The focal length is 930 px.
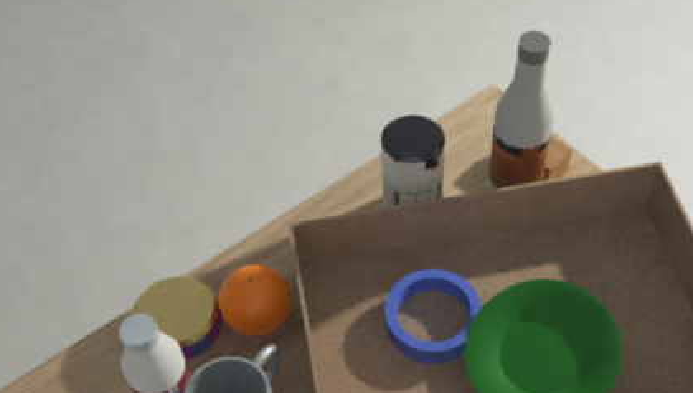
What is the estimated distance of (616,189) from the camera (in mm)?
989

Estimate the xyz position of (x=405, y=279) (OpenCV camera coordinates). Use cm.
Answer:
(6.1, 8.6, 95.2)

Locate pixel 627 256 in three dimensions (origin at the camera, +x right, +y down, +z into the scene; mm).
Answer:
(304, 65, 983)

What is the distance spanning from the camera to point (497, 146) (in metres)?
0.961

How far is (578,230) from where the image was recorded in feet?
3.309

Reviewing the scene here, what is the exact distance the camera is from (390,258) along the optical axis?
3.277 feet

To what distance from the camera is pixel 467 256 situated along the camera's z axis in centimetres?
99.5

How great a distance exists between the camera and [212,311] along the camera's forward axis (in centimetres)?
93.2

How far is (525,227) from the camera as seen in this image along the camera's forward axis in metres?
1.014

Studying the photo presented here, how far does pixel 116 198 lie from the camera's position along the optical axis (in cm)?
211.3

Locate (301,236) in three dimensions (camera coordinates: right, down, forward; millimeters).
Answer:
(-45, 42, 959)

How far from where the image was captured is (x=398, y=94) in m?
2.275

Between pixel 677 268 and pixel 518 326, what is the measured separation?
0.195m
